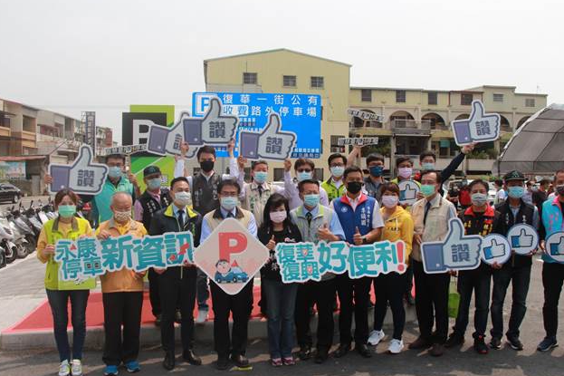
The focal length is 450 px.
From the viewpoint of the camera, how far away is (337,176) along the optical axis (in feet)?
17.9

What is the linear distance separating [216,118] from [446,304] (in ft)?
11.2

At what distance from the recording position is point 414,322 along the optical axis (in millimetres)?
5729

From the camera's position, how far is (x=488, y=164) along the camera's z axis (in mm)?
39531

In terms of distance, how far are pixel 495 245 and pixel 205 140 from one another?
352cm

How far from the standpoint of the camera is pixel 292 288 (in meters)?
4.34

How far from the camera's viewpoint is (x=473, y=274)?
4.71 m

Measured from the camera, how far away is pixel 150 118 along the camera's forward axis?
8002mm

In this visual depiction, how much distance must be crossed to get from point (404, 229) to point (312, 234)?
0.96m

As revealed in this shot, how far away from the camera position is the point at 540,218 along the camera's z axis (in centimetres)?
485

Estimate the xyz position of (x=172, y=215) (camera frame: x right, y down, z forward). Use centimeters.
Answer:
(-108, 27, 443)

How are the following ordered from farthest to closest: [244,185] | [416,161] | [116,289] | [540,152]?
1. [416,161]
2. [540,152]
3. [244,185]
4. [116,289]

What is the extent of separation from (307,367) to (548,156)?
987 cm

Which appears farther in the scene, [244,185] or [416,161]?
[416,161]

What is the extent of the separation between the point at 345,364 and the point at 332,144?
1165 inches

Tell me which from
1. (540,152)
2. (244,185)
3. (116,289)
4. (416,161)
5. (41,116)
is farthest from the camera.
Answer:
(41,116)

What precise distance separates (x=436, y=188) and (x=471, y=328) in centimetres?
200

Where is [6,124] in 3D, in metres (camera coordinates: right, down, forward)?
(-24.92, -5.74, 40.61)

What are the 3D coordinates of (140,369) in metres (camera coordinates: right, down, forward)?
(-1.36, 1.74, 4.31)

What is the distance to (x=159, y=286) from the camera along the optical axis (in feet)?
14.3

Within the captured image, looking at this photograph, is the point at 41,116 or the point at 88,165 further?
the point at 41,116

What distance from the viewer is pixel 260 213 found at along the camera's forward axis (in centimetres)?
509

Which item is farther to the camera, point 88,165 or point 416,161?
point 416,161
